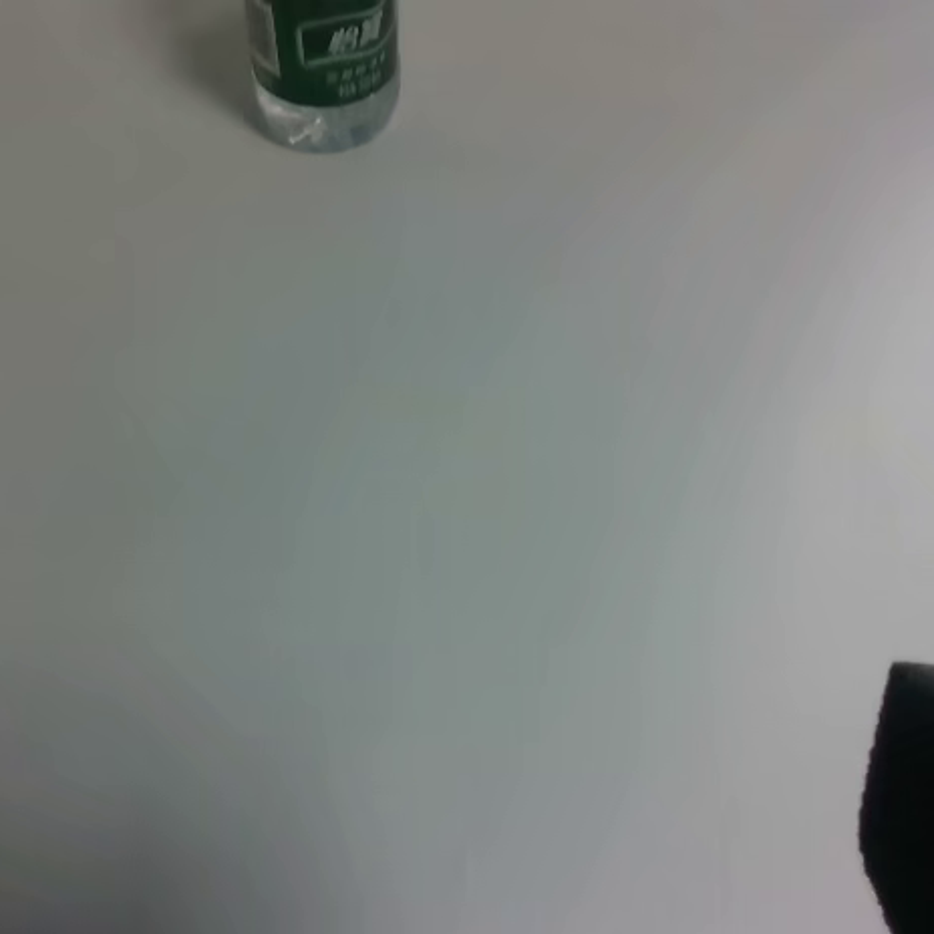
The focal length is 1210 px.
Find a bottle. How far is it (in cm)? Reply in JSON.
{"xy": [319, 71], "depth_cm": 45.9}
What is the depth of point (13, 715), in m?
0.349
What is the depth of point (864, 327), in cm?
42.5
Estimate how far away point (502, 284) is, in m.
0.443
